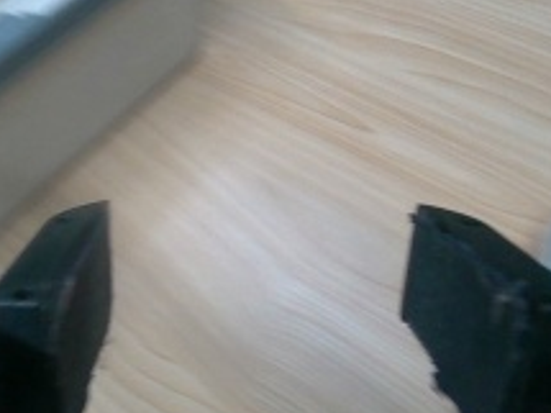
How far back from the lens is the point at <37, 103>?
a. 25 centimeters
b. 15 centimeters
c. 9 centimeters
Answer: a
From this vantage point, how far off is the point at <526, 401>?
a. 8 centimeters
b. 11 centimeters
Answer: a
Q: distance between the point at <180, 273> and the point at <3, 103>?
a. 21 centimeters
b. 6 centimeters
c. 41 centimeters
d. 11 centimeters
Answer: d
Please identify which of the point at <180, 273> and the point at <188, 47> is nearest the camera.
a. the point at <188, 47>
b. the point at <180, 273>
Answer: b
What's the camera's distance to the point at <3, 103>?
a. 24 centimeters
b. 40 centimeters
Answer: a
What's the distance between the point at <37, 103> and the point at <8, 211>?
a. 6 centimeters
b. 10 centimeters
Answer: a
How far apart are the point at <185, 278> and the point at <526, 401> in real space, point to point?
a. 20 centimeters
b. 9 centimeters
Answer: a
